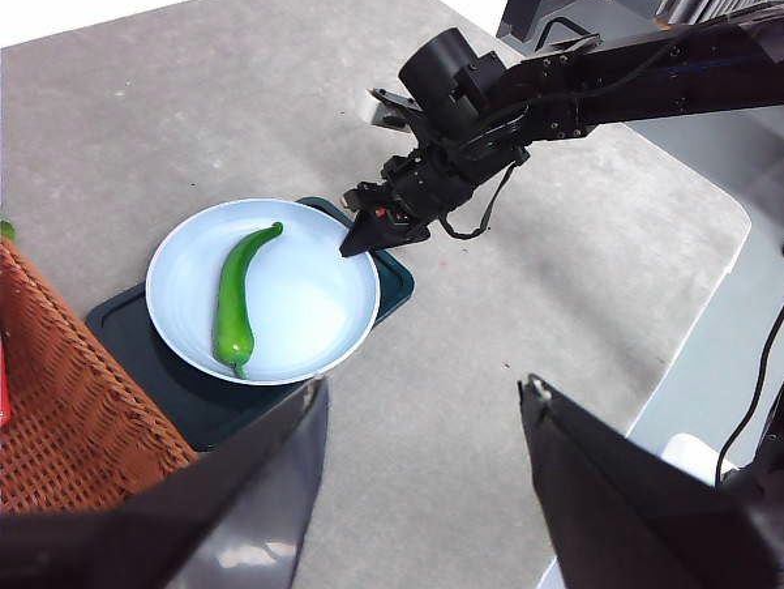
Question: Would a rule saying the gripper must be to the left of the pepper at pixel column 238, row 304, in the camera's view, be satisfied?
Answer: no

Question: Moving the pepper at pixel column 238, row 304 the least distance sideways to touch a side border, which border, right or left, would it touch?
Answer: left

